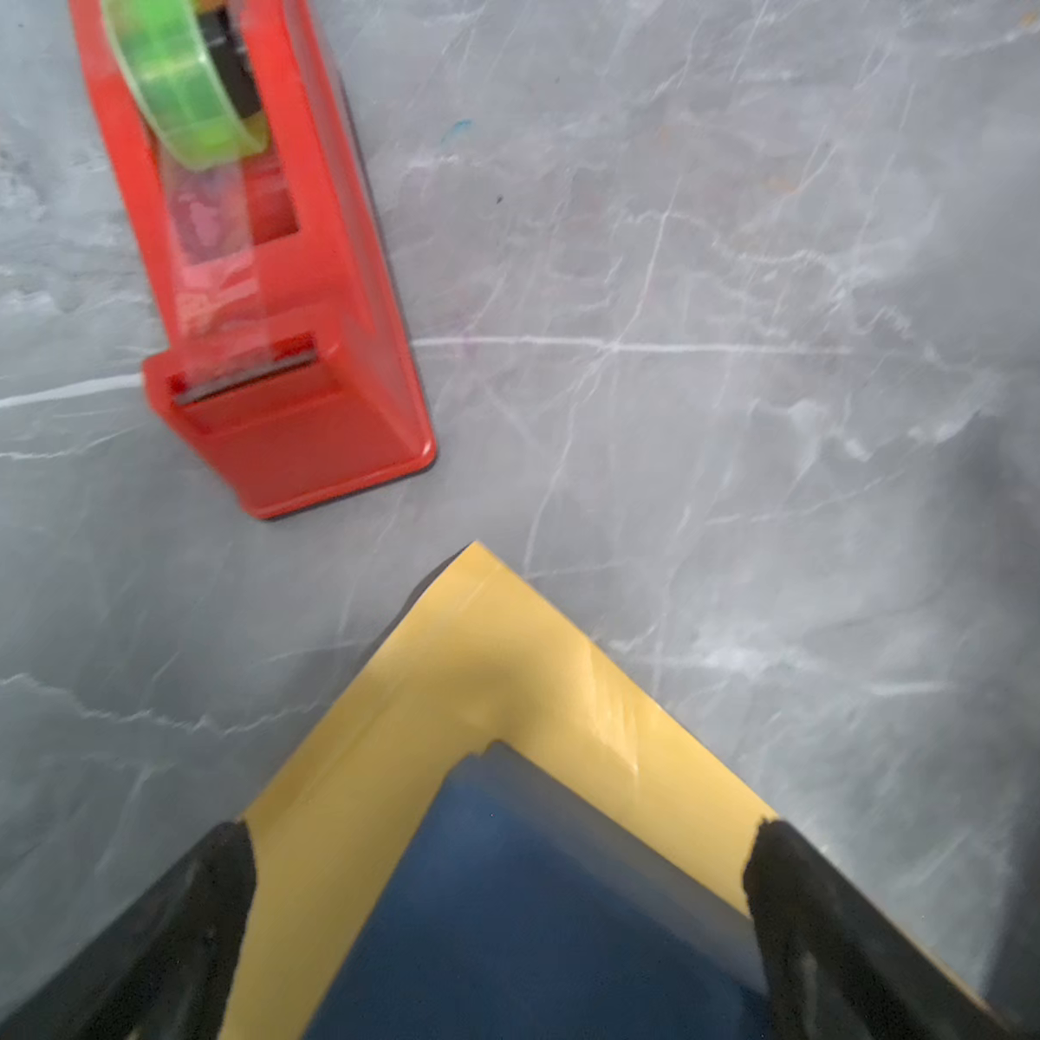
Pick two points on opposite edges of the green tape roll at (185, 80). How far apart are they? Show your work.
Real size ~ 2.8 cm
Edges: (133, 93), (247, 55)
Size in pixels = sqrt((247 - 133)**2 + (93 - 55)**2) = 120 px
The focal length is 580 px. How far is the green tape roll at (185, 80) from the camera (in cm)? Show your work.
Distance from the camera = focal length * real size / size in pixels = 580 * 2.8 / 120 = 13.5 cm
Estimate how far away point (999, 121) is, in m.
0.194
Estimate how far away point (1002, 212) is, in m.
0.187
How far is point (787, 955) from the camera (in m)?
0.084
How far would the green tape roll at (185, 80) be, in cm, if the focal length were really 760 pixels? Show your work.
Distance from the camera = focal length * real size / size in pixels = 760 * 2.8 / 120 = 17.7 cm
